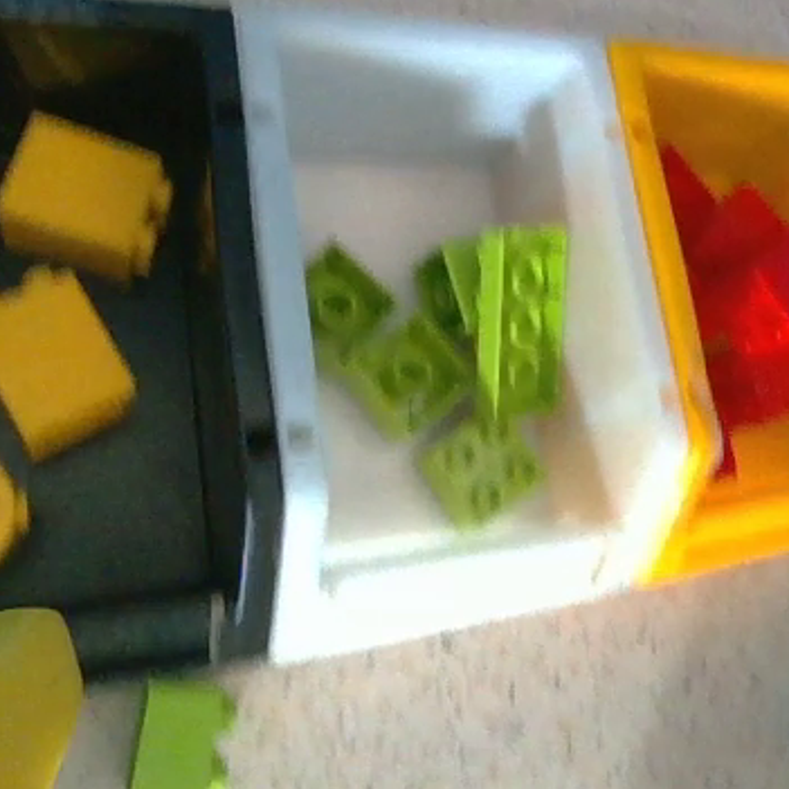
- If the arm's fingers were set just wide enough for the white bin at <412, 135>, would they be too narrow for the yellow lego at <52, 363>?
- no
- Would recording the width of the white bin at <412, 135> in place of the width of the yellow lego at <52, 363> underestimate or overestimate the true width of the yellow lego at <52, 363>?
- overestimate
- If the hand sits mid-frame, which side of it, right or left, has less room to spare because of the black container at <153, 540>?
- left
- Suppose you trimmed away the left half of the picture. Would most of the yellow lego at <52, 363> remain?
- no
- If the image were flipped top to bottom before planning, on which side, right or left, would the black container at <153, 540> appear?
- left
